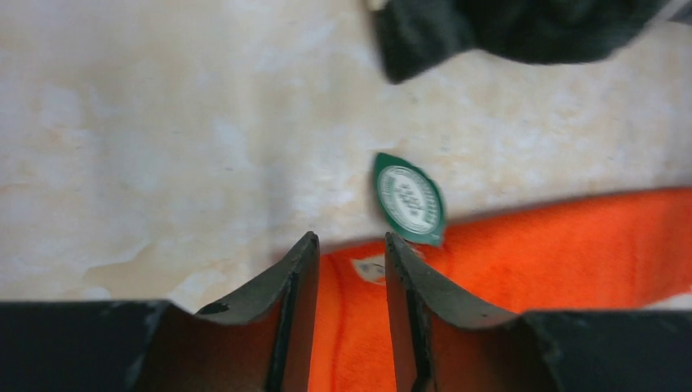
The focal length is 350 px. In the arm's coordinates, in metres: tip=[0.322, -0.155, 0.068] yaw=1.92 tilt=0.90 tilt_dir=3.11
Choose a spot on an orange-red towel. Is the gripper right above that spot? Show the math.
Orange-red towel: at (596, 252)
Spot straight below the gripper: (312, 226)
Gap right in the picture ≈ 0.267 m
Gap up in the picture ≈ -0.040 m
Picture right, in the arm's axes = (cos(yaw), sin(yaw)) = (cos(1.92), sin(1.92)) = (-0.342, 0.940)
Picture up, in the arm's axes = (-sin(yaw), cos(yaw)) = (-0.940, -0.342)
Move = gap right × picture right + gap up × picture up = 0.267 × (-0.342, 0.940) + (-0.040) × (-0.940, -0.342) = (-0.054, 0.265) m
New position = tip + move = (0.322, -0.155) + (-0.054, 0.265) = (0.268, 0.110) m
Length of the move = √((-0.054)² + 0.265²) = 0.270 m
Lined up (within 0.02 m)? 0.270 ≥ 0.02, so no
